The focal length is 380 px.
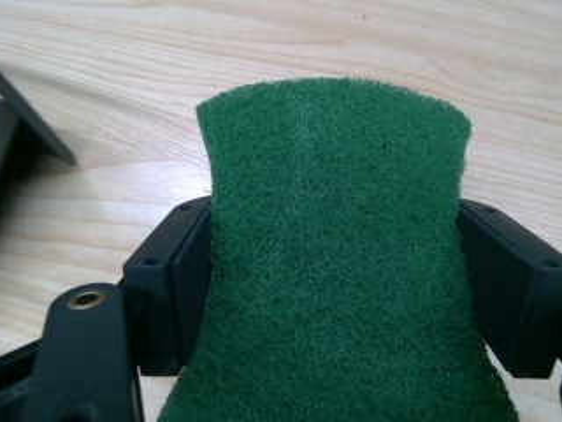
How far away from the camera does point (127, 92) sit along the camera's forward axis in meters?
0.193

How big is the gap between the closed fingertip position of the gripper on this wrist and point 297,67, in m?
0.117

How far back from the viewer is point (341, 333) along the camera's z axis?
7.6cm

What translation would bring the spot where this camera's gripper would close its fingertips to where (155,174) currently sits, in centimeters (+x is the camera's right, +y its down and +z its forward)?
(-6.9, -2.4, 5.8)

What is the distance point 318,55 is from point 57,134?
0.438 feet

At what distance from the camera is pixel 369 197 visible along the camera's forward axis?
8.4 cm

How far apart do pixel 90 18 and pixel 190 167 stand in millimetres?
125

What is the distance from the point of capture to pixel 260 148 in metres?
0.088

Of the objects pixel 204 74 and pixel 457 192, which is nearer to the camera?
pixel 457 192

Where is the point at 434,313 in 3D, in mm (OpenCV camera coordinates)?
(32, 22, 78)

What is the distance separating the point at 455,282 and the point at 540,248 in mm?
18

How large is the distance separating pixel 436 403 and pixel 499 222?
0.041 meters

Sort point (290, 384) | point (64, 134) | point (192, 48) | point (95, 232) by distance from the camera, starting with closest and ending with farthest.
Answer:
1. point (290, 384)
2. point (95, 232)
3. point (64, 134)
4. point (192, 48)

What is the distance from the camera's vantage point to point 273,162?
0.086 metres

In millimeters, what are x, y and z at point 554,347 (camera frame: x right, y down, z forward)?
(51, 25, 68)

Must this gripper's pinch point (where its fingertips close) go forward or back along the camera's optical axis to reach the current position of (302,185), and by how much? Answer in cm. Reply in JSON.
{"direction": "back", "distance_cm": 2.8}

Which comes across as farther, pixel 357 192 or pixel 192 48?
pixel 192 48

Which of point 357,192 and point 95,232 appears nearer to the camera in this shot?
point 357,192

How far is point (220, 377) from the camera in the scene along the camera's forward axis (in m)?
0.077

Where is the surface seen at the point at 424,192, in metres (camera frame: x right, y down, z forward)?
(0.033, -0.004, 0.086)

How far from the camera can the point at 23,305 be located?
0.147 meters

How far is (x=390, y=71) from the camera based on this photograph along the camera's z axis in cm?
19.1

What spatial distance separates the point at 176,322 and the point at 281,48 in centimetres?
17.0

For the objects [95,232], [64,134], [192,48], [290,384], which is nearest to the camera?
[290,384]

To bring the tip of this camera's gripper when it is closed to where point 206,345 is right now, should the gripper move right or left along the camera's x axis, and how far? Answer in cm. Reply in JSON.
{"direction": "left", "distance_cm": 3.0}

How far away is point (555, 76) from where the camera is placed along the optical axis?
18.4cm
